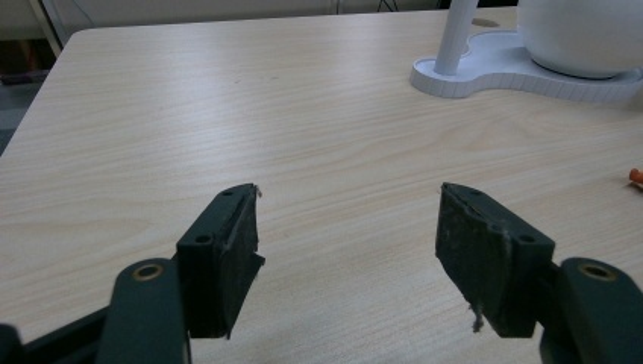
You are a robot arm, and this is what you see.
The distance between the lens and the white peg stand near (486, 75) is 29.3 centimeters.
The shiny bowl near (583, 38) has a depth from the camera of 26.4 centimeters.
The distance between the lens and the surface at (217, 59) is 32.6 centimeters.
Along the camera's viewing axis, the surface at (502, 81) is 30.0 centimeters out.
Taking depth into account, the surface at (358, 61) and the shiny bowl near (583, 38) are 19.0 centimeters apart.
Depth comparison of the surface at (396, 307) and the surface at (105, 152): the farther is the surface at (105, 152).
